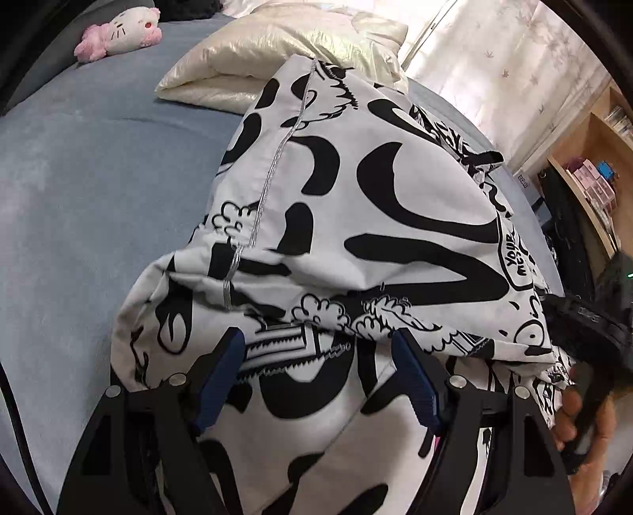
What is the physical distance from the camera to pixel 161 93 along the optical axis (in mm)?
177

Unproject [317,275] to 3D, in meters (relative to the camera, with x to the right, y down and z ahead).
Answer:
(0.002, 0.003, 0.125)

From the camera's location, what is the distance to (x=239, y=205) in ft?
0.429

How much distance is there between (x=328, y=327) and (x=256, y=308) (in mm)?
39

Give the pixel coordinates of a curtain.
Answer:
(514,52)

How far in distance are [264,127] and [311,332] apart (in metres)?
0.133

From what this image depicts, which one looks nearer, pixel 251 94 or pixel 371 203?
pixel 371 203

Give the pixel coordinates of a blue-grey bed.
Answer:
(79,190)

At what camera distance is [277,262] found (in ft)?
0.407

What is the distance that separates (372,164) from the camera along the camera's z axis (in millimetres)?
131

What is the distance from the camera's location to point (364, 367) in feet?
0.407

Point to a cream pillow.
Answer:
(276, 55)

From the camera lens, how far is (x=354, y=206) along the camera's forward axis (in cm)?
13.2

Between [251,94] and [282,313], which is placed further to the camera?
[251,94]

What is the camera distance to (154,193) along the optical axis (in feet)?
0.430

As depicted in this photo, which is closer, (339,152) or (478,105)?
(339,152)

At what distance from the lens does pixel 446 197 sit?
4.95 inches

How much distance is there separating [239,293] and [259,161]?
0.263ft

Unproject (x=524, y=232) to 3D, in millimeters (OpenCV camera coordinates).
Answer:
(463, -83, 391)

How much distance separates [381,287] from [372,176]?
6.3 cm
